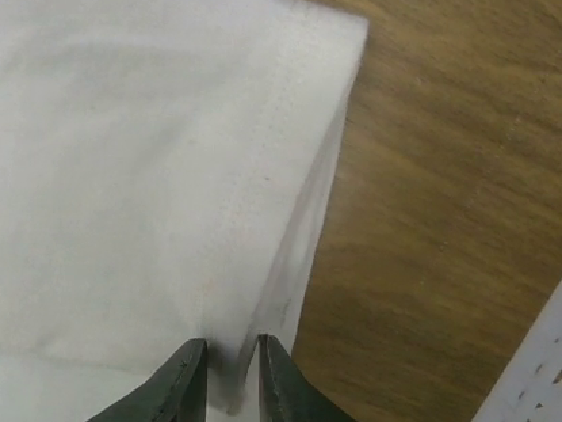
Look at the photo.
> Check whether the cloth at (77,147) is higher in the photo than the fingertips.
Yes.
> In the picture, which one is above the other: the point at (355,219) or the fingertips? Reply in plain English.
The point at (355,219) appears above the fingertips in the picture.
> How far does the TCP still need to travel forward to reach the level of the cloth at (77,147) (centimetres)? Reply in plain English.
That'd be 3.1 cm.
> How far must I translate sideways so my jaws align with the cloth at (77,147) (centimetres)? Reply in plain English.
Something like 3.8 cm to the left.
